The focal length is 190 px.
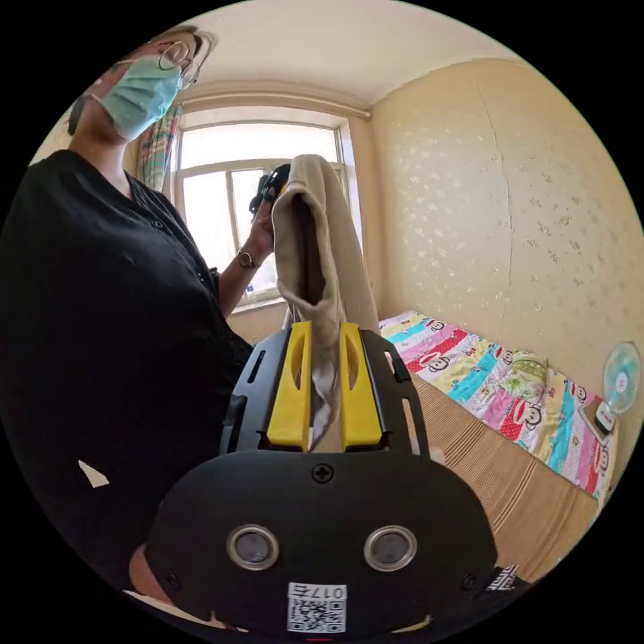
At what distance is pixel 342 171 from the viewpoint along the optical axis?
2.10 m

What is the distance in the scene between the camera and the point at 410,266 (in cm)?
226.9

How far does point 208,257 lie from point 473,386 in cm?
289.4

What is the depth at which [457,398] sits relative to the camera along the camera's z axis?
3.540 ft

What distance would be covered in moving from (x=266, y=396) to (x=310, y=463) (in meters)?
0.03

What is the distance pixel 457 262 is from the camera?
1659 mm

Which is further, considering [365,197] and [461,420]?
[365,197]

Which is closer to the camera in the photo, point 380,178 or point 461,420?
point 461,420

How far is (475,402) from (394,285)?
199.4 centimetres

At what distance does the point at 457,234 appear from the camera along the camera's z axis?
153.4 cm

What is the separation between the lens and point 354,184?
6.674 ft

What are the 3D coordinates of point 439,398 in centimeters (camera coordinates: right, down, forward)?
(85.2, 49.4, 111.8)

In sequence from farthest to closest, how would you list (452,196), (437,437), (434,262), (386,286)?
(386,286) → (434,262) → (452,196) → (437,437)

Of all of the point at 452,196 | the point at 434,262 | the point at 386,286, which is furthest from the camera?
the point at 386,286

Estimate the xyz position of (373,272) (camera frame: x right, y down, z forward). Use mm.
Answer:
(800, -806, 2616)

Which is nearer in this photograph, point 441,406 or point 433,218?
point 441,406

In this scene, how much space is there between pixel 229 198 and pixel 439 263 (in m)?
2.56

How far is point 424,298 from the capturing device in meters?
2.22

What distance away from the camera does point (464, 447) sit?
754 mm

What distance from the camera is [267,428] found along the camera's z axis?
6.3cm

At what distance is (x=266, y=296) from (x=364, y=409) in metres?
2.48

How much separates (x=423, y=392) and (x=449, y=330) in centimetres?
105.3

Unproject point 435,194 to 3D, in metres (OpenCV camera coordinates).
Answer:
(1.288, -1.477, 1.540)
